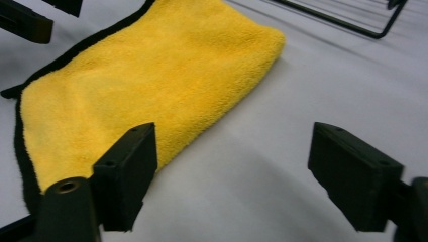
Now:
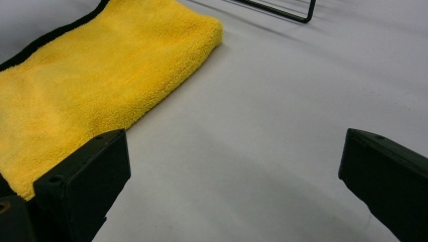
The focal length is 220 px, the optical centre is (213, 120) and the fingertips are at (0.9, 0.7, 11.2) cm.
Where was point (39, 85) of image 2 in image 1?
[81, 94]
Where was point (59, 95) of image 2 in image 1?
[104, 110]
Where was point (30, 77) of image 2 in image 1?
[71, 84]
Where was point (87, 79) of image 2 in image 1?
[134, 92]
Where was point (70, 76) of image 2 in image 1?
[114, 87]
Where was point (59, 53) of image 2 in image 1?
[100, 59]
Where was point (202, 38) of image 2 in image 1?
[264, 53]
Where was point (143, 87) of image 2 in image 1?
[199, 107]
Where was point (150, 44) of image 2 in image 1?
[202, 55]
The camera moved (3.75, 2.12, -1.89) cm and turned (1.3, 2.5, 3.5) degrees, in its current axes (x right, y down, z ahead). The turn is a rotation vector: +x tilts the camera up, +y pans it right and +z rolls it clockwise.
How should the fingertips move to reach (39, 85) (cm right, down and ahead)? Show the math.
Same point in image 1: (81, 94)
Lens distortion: small
Corrected for the turn = (81, 94) rotated by (-1.3, -2.5, -3.5) degrees = (67, 107)
Disparity in x = 67 - 39 = 28 px
Pixels from centre = 67 - 213 = -146 px
Depth = (focal length * move right - pixels from centre * move ahead) / disparity = (220 * 3.75 - (-146) * (-1.89)) / 28 = (825 - 275.94) / 28 = 549.06 / 28 = 19.6 cm
Right of the camera = (x - centre x) * depth / focal length = (39 - 213) * 19.6 / 220 = -15.5 cm
Down from the camera = (y - centre y) * depth / focal length = (85 - 120) * 19.6 / 220 = -3.1 cm
Offset = (right, down, depth) - fingertips = (-15.5, -3.1, 19.6) - (0.9, 0.7, 11.2) = (-16.4, -3.8, 8.4) cm
Between the fingers? no
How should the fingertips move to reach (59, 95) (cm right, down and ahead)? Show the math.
Same point in image 1: (104, 110)
Lens distortion: small
Corrected for the turn = (104, 110) rotated by (-1.3, -2.5, -3.5) degrees = (92, 122)
Disparity in x = 92 - 59 = 33 px
Pixels from centre = 92 - 213 = -121 px
Depth = (focal length * move right - pixels from centre * move ahead) / disparity = (220 * 3.75 - (-121) * (-1.89)) / 33 = (825 - 228.69) / 33 = 596.31 / 33 = 18.1 cm
Right of the camera = (x - centre x) * depth / focal length = (59 - 213) * 18.1 / 220 = -12.7 cm
Down from the camera = (y - centre y) * depth / focal length = (95 - 120) * 18.1 / 220 = -2.1 cm
Offset = (right, down, depth) - fingertips = (-12.7, -2.1, 18.1) - (0.9, 0.7, 11.2) = (-13.6, -2.8, 6.9) cm
Between the fingers? no
